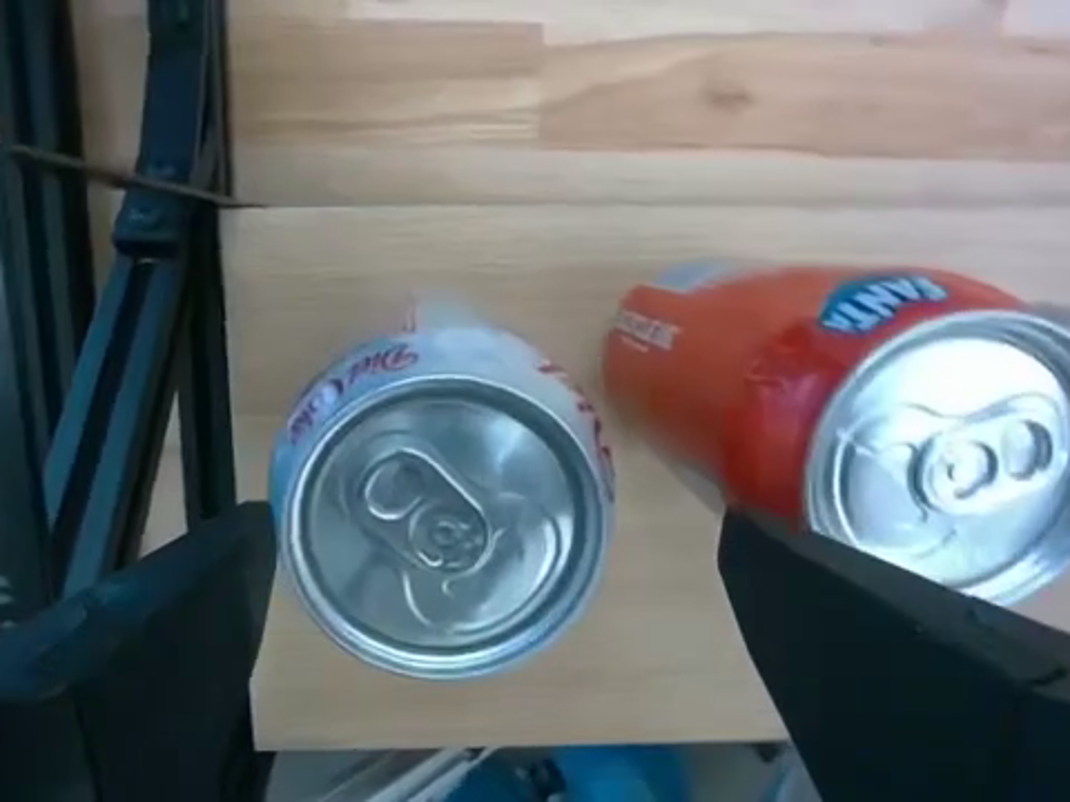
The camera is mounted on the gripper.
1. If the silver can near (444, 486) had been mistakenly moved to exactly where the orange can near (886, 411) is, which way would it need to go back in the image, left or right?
left
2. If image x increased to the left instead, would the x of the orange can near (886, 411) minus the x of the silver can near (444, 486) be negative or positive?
negative
